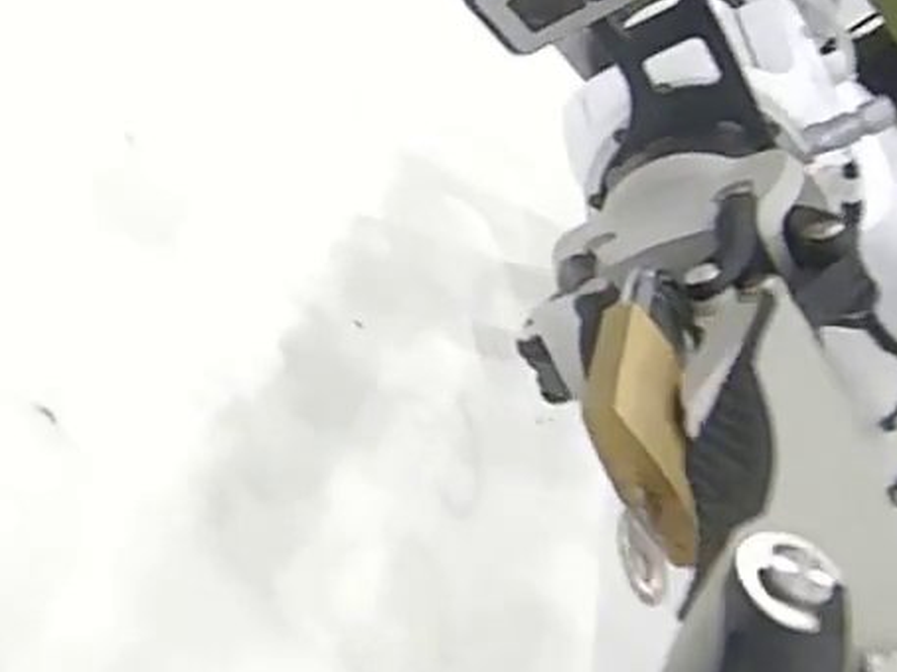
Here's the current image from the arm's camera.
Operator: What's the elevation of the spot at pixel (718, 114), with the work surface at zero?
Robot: Its height is 16.1 centimeters.
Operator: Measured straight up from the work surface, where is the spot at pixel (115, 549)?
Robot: It's 0.0 centimeters up.
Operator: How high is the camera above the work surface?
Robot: It's 22.5 centimeters up.
